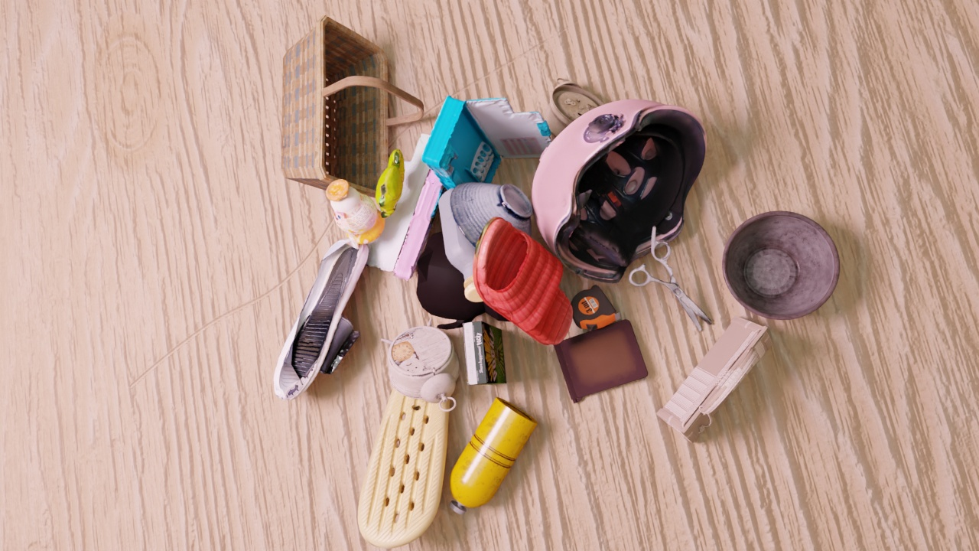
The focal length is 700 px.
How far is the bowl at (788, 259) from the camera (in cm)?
95.1
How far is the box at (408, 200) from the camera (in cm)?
105.9
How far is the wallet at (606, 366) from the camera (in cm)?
100.7
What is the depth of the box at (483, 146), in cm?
97.4
